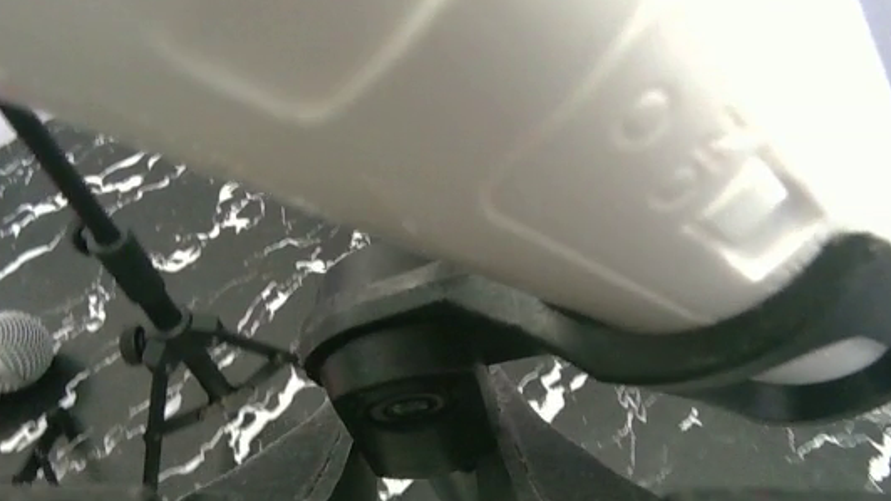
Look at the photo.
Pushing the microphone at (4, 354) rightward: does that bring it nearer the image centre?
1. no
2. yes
2

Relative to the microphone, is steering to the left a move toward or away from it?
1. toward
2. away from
1

